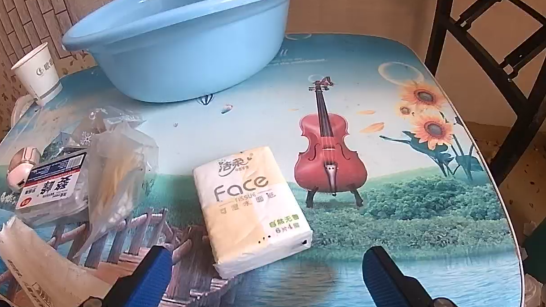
In terms of the image's left and right, which way does the light blue basin seen at [185, 36] go to reach the white paper cup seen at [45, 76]?

left

Is the tissue pack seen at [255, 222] too wide to be grasped by fingers that can open only to 11 centimetres? Return a boolean.

false

Toward which side of the frame must the white paper cup be moved to get to the tissue pack? Say left or right.

right

